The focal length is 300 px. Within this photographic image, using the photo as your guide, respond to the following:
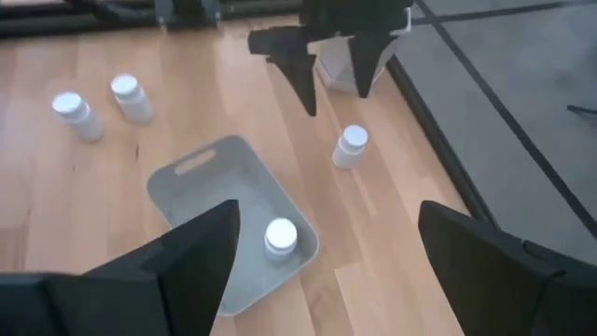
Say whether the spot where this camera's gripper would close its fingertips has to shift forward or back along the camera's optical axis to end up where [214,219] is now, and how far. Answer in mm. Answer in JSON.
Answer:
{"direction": "back", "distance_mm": 18}

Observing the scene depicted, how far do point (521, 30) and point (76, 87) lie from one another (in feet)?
8.986

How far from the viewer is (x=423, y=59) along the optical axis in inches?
77.04

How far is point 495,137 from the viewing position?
1.687 meters

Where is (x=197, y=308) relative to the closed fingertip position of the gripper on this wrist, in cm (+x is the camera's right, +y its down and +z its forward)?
(-3.7, 1.8, -3.1)

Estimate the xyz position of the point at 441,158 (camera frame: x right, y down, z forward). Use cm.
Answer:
(24.6, -1.7, 52.0)

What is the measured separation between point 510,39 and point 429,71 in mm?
760

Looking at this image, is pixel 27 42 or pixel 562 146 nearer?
pixel 27 42

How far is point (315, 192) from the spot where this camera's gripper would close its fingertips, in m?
0.361

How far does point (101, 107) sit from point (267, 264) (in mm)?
381

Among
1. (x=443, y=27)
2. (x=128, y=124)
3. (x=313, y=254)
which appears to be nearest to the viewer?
(x=313, y=254)

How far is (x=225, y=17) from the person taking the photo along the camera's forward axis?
627 millimetres

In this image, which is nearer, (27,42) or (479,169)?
(27,42)

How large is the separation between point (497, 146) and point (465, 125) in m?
0.202

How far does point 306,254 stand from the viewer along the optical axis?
0.369m

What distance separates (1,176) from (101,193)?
0.470ft

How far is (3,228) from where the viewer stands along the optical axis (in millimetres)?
395

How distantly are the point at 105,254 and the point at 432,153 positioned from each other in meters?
0.524

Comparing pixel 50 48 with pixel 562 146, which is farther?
pixel 562 146

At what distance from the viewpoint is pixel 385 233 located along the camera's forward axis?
448 mm

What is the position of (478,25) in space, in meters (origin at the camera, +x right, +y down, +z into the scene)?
(1.299, -1.032, 2.173)

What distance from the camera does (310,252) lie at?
35.9 centimetres

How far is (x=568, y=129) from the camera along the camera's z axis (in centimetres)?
175.8

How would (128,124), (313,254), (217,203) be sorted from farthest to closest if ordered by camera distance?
(128,124)
(217,203)
(313,254)

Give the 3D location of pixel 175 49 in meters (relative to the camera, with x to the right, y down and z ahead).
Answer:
(-0.240, -0.231, 0.584)

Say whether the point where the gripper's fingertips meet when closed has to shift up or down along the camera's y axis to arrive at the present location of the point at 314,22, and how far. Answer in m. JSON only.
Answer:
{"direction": "up", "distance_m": 0.168}

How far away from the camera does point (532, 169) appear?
5.256 feet
